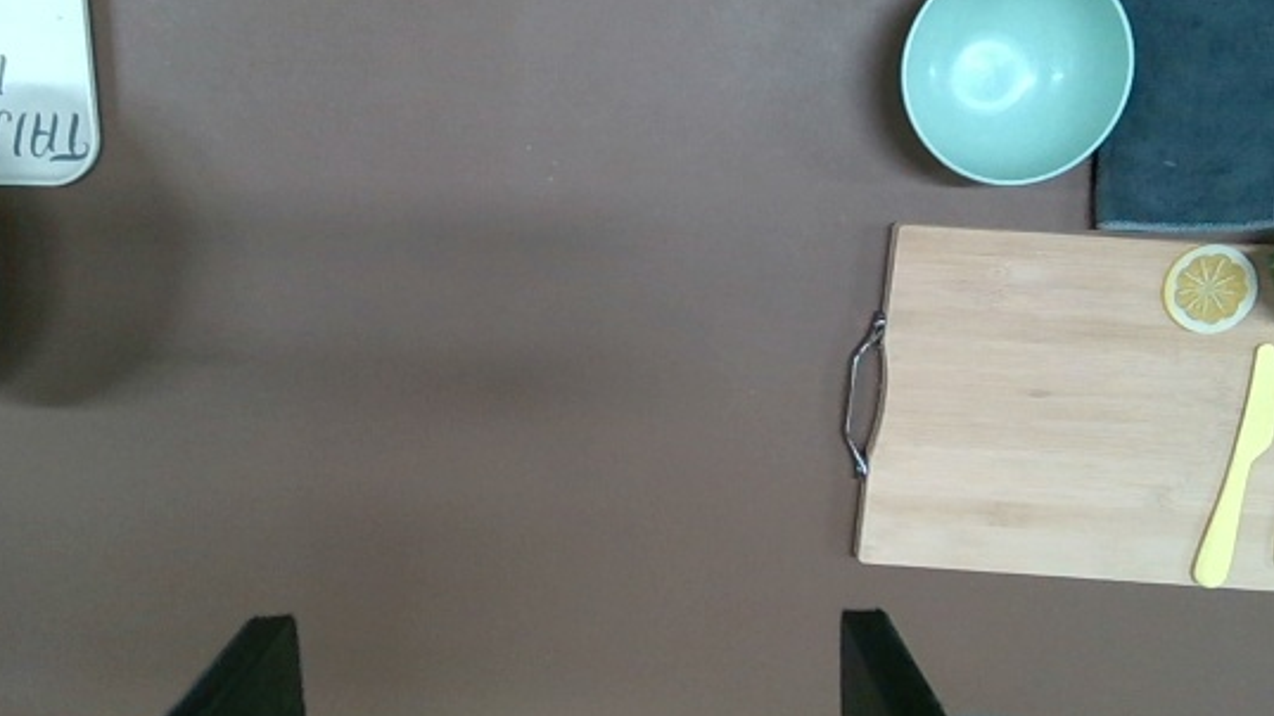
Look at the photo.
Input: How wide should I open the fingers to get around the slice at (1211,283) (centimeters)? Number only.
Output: 5.9
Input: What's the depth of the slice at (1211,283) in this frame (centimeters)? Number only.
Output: 58.5
